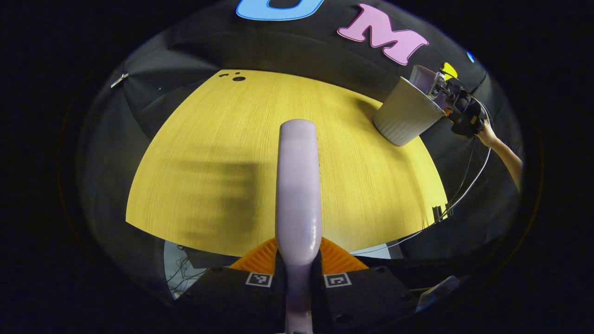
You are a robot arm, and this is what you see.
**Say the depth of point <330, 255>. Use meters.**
Point <330, 255> sits about 0.091 m away.

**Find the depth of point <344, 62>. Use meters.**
Maybe 0.419 m.

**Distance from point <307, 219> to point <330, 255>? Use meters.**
Estimated: 0.038 m.

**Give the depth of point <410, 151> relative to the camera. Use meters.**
It's roughly 0.459 m from the lens.

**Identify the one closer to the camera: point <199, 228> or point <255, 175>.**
Point <199, 228>, it seems.

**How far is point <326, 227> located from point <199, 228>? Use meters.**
Around 0.227 m, point to point.

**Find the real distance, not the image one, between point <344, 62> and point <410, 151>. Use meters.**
approx 0.480 m

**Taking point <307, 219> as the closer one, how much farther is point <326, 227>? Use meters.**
0.153 m more distance.

